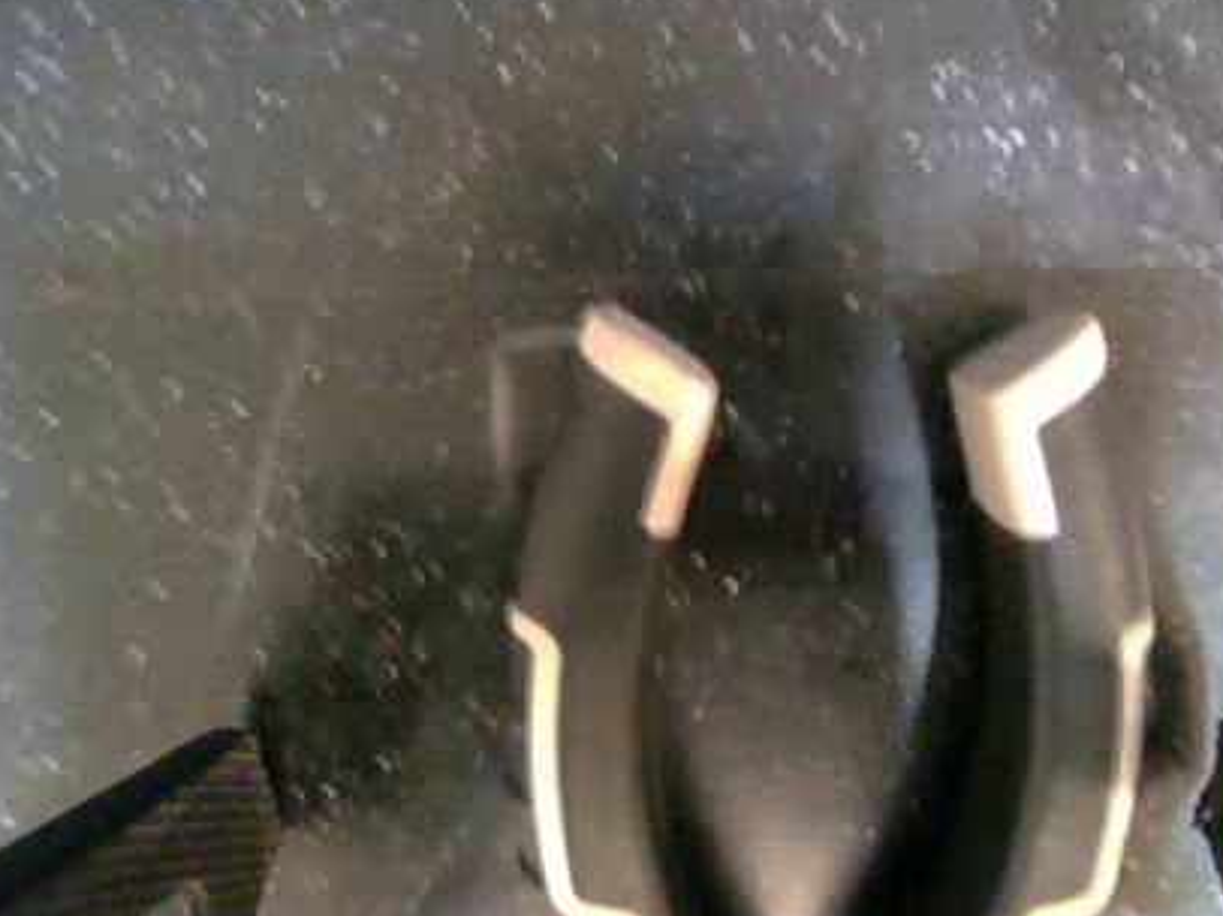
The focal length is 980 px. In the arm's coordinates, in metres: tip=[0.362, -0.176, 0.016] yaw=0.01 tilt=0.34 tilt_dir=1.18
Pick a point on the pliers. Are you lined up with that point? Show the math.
Pliers: at (603, 577)
Going straight down, the gripper lands at: (717, 777)
Error right in the picture ≈ -0.010 m
Error up in the picture ≈ 0.026 m
Picture right, in the arm's axes = (cos(yaw), sin(yaw)) = (cos(0.01), sin(0.01)) = (1.000, 0.010)
Picture up, in the arm's axes = (-sin(yaw), cos(yaw)) = (-0.010, 1.000)
Move = error right × picture right + error up × picture up = -0.010 × (1.000, 0.010) + 0.026 × (-0.010, 1.000) = (-0.010, 0.026) m
Goal = tip + move = (0.362, -0.176) + (-0.010, 0.026) = (0.352, -0.150) m
Length of the move = √((-0.010)² + 0.026²) = 0.028 m
Lined up (within 0.02 m)? 0.028 ≥ 0.02, so no
